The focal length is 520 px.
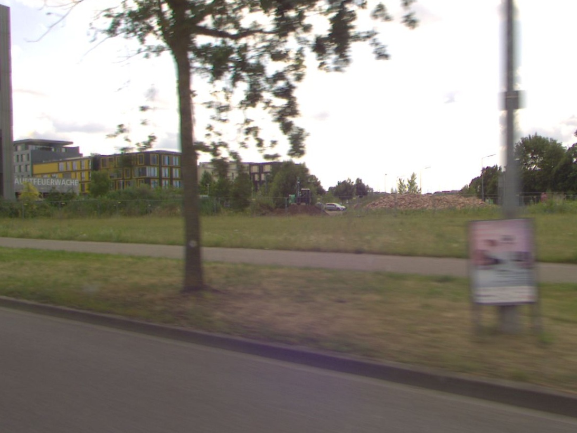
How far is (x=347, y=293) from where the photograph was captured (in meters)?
8.33

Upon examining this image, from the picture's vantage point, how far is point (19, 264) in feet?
47.4

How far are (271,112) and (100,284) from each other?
4525mm

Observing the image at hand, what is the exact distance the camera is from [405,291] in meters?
8.28

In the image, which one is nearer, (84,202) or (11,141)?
(84,202)

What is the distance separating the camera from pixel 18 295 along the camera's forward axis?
9247 mm

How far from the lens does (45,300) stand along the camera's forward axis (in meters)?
8.69

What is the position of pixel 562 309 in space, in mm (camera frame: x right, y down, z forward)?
(3684, 1203, 6603)

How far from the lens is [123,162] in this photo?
10.6m

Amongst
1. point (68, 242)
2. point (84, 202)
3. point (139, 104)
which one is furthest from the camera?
point (84, 202)

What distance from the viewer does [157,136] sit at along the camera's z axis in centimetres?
1113

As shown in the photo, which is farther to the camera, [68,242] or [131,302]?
[68,242]

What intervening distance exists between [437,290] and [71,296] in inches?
227

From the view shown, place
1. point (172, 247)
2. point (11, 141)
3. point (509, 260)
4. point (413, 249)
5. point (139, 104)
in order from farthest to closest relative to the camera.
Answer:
1. point (11, 141)
2. point (172, 247)
3. point (413, 249)
4. point (139, 104)
5. point (509, 260)

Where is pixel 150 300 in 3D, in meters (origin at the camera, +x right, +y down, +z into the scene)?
(-2.03, 1.21, 8.08)

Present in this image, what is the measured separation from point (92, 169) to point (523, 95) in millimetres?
71173

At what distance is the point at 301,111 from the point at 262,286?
360cm

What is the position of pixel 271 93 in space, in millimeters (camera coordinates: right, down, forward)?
(-316, -2380, 10538)

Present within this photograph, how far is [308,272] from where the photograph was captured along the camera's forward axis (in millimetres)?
10735

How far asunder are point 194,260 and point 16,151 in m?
64.1

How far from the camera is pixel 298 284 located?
9491 millimetres

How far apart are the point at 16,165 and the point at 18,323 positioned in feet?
210

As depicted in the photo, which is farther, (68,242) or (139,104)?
(68,242)
